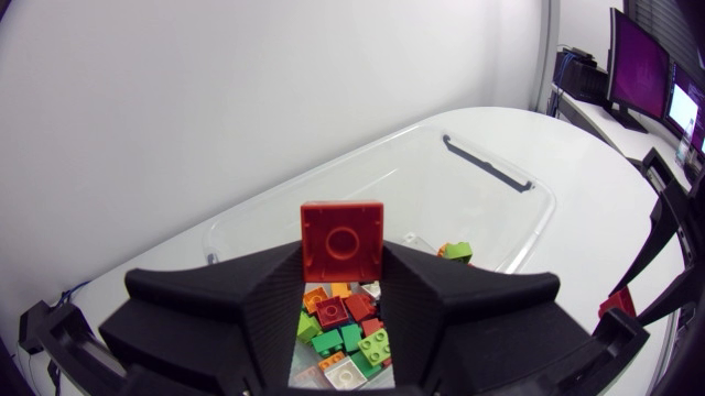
Measured side to side, is the red duplo brick larger than 0.54 in? Return a boolean.

True

how far away is the container from the camera in this shot

Around 9.1 in.

What distance separates the red duplo brick from the camera?

Around 3.8 in.

